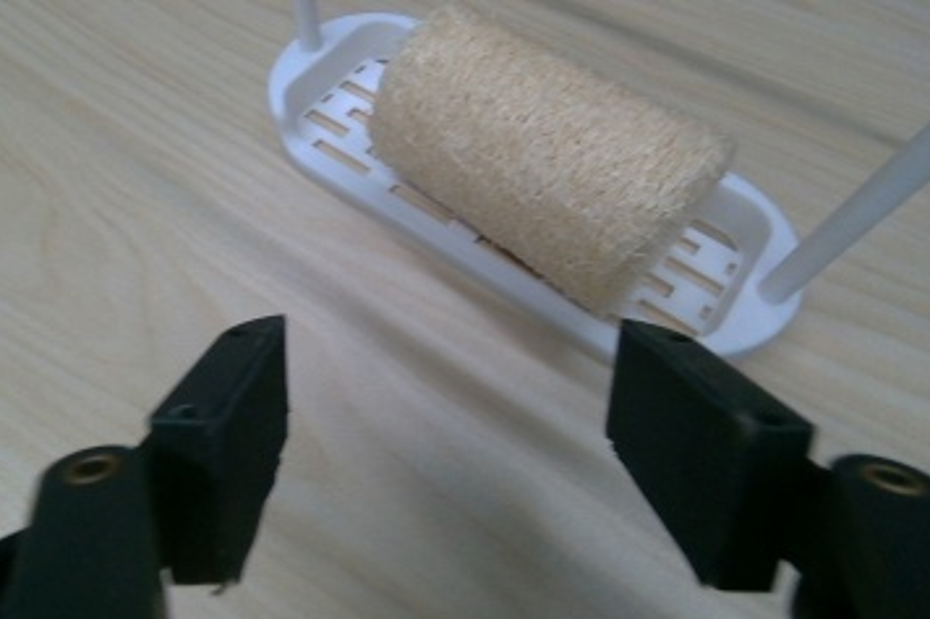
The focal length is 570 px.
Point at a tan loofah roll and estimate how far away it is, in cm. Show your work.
Position in the image: (576, 171)
Endpoints: (406, 45), (673, 236)
Apparent size = sqrt((673 - 406)**2 + (236 - 45)**2) = 328 px
Real size ~ 8.1 cm
Depth = focal length * real size / apparent size = 570 * 8.1 / 328 = 14.1 cm
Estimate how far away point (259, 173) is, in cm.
18.3
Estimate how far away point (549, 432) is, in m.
0.14
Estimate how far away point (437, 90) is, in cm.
14.2
